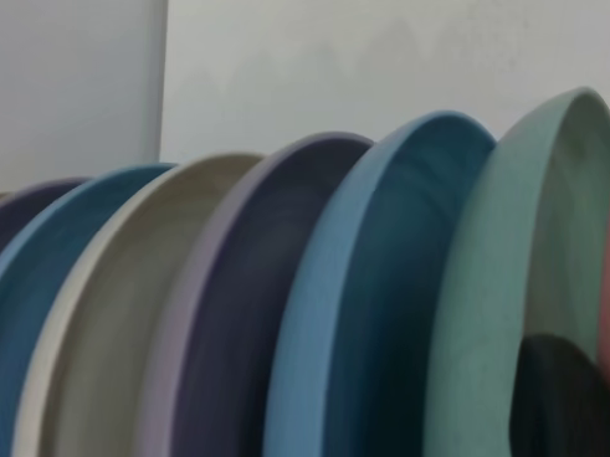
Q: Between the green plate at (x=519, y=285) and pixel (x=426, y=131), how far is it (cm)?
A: 8.1 centimeters
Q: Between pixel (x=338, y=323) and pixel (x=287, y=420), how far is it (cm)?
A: 2.3 centimeters
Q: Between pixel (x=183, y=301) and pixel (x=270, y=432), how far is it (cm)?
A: 4.1 centimeters
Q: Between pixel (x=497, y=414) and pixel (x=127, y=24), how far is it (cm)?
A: 36.1 centimeters
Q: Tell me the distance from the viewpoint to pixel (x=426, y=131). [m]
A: 0.221 meters
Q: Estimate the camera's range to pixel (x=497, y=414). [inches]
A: 5.6 inches
